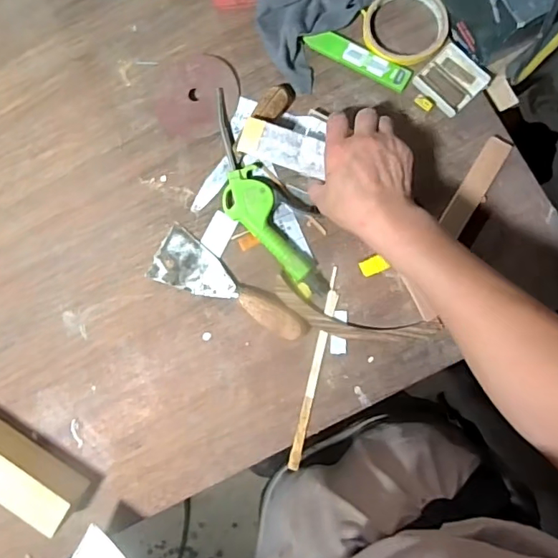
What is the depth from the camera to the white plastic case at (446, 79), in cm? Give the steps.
Edges: (430, 100), (471, 59)
True size across the line of sight ≈ 6.3 cm
Size in pixels = √((471 − 430)² + (100 − 59)²) = 58 px
Focal length ≈ 490 px
Distance = focal length × true size / size in pixels = 490 × 6.3 / 58 = 53.2 cm
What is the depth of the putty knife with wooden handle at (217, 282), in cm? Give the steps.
Edges: (162, 241), (296, 340)
True size across the line of sight ≈ 18.4 cm
Size in pixels = √((296 − 162)² + (340 − 241)²) = 167 px
Distance = focal length × true size / size in pixels = 490 × 18.4 / 167 = 54.0 cm
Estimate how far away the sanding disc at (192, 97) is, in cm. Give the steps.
Edges: (155, 95), (240, 95)
True size across the line of sight ≈ 9.8 cm
Size in pixels = 240 − 155 = 85 px
Distance = focal length × true size / size in pixels = 490 × 9.8 / 85 = 56.5 cm
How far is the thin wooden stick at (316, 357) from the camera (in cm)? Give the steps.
Edges: (337, 272), (292, 471)
True size across the line of sight ≈ 22.1 cm
Size in pixels = √((337 − 292)² + (471 − 272)²) = 204 px
Distance = focal length × true size / size in pixels = 490 × 22.1 / 204 = 53.1 cm
